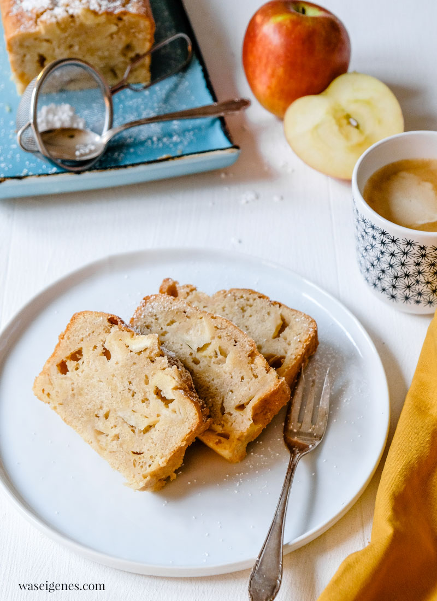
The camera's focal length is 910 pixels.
Need to know if point (x=44, y=216) is further from the camera than the fork tine seen at (x=323, y=407). (Y/N)
Y
Which one is more distant from the lens: the cake slice seen at (x=123, y=398) or the apple half seen at (x=341, y=123)?
the apple half
Estimate depth: the metal sieve seen at (x=78, y=97).
67.0 centimeters
Please report the distance between the lens and point (x=68, y=285).
55.8 centimeters
What's the range from the camera to point (x=354, y=296)?
56.3 centimeters
Point (x=307, y=410) — depth?
49.1 centimeters
